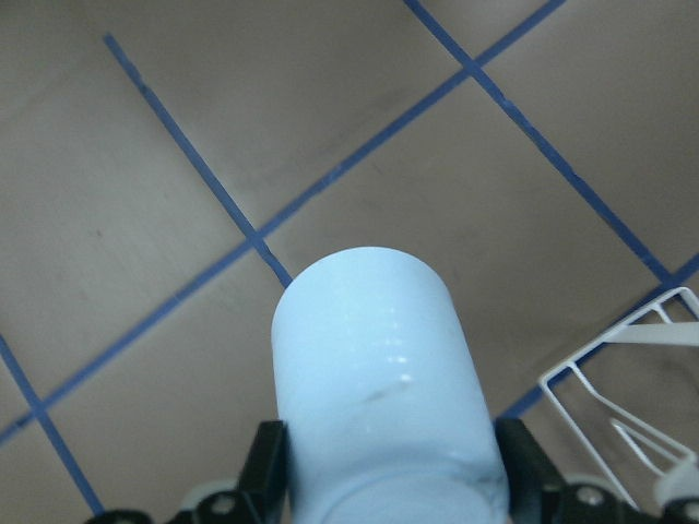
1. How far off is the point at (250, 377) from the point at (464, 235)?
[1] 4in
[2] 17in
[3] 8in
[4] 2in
[3] 8in
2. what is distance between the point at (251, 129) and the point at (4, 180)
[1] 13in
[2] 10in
[2] 10in
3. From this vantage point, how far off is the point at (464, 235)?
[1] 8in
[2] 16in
[2] 16in
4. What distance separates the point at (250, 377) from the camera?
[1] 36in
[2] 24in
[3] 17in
[3] 17in
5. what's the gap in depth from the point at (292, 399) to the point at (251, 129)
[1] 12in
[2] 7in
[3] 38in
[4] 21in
[1] 12in
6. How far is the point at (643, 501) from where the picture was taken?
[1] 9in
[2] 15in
[2] 15in
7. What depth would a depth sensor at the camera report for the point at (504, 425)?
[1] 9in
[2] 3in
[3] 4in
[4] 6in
[4] 6in
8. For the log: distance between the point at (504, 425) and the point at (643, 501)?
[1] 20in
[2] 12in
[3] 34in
[2] 12in
